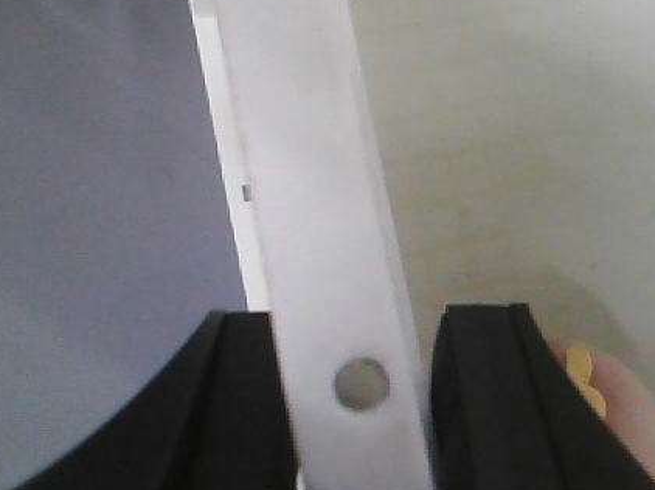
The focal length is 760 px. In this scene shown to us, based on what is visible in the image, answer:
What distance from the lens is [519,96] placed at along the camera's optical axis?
13.36 inches

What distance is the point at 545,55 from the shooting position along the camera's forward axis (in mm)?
340

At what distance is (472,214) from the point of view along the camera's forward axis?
13.19 inches

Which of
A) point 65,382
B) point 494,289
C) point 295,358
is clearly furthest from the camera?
point 65,382

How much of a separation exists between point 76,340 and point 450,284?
94.1 cm

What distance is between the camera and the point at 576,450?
0.274ft

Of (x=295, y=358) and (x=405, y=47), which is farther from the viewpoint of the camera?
(x=405, y=47)

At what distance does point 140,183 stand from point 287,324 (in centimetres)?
112.3

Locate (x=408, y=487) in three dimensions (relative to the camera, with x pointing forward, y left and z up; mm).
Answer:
(92, -10, -28)

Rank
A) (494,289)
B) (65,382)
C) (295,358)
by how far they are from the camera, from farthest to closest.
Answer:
(65,382) → (494,289) → (295,358)

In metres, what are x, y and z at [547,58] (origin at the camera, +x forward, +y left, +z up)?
(0.341, -0.101, 0.085)

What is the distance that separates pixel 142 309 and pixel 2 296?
0.20 metres

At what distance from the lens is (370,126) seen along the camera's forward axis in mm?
99

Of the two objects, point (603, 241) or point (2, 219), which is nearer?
point (603, 241)

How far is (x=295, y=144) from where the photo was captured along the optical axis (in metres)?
0.10

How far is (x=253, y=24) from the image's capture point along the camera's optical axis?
9.9cm

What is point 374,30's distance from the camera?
13.44 inches

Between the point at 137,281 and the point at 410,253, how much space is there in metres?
0.90

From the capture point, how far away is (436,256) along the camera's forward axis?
331 millimetres

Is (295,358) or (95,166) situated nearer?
(295,358)

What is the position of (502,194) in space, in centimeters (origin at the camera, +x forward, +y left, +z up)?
(33.6, -7.8, 2.2)

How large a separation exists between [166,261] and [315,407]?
110.5 cm

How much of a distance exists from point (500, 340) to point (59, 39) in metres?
1.20
